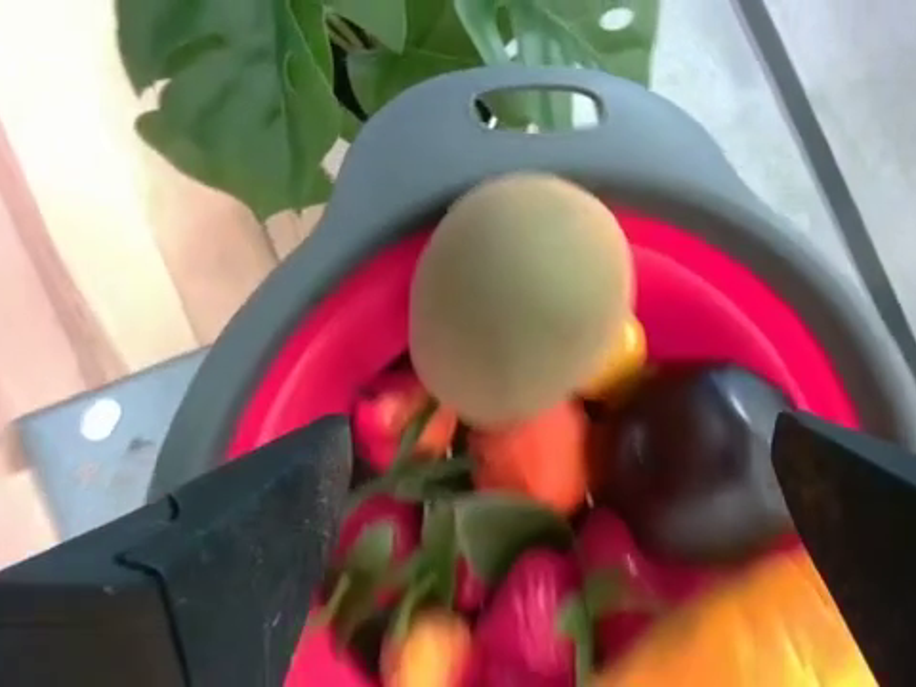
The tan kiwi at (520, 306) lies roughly 3.4 centimeters from the fingertips.
